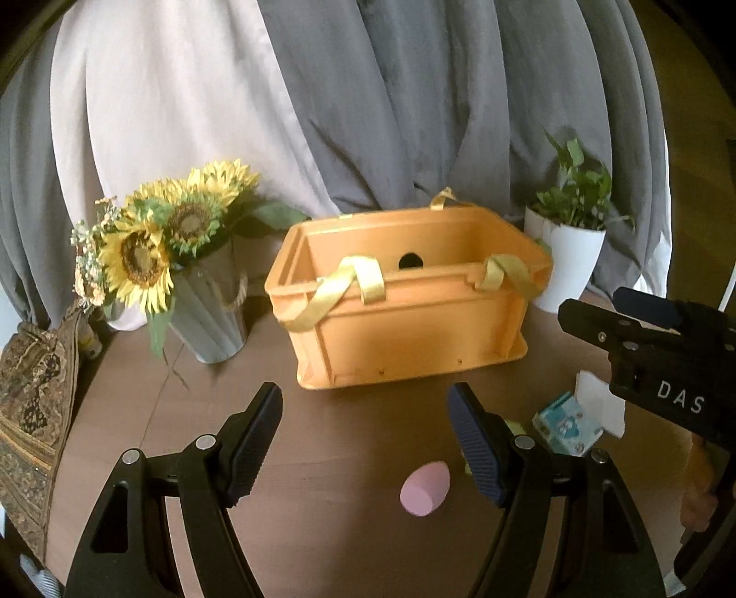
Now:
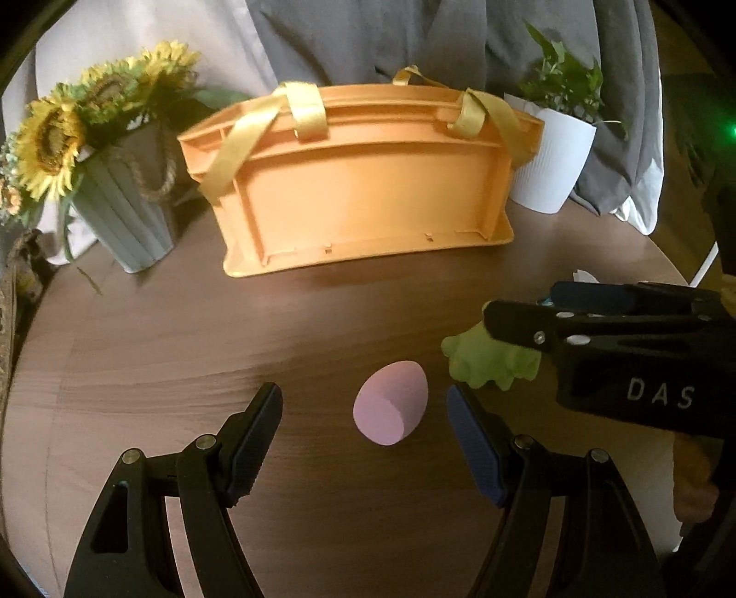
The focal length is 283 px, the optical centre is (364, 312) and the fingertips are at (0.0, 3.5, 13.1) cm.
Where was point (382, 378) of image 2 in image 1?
[421, 473]
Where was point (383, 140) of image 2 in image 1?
[426, 301]
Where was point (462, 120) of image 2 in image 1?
[487, 281]
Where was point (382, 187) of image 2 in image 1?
[424, 330]
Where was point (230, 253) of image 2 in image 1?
[302, 368]
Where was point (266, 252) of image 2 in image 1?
[333, 372]
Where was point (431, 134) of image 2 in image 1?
[462, 291]
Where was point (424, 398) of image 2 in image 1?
[447, 484]
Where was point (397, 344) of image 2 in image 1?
[432, 448]
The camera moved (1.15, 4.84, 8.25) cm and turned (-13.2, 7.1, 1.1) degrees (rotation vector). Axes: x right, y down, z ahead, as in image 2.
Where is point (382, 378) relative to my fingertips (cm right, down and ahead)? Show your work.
Match in image 1: (421, 473)
Lens distortion: too large to triangulate
Depth ~ 14.6 cm
Right of the camera = (x - centre x) * depth / focal length = (382 - 364) * 14.6 / 283 = 0.9 cm
Down from the camera = (y - centre y) * depth / focal length = (378 - 312) * 14.6 / 283 = 3.4 cm
Offset = (right, down, depth) - fingertips = (0.9, 3.4, 14.6) - (0.0, 3.5, 13.1) = (0.9, -0.1, 1.5) cm
Between the fingers? maybe
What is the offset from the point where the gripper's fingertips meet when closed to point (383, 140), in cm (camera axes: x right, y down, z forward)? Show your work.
Match in image 1: (426, 301)
Lens distortion: too large to triangulate
Depth ~ 16.7 cm
Right of the camera ~ 1.3 cm
Down from the camera ~ -11.7 cm
Offset = (right, down, depth) - fingertips = (1.3, -11.7, 16.7) - (0.0, 3.5, 13.1) = (1.3, -15.2, 3.6) cm
Between the fingers? no
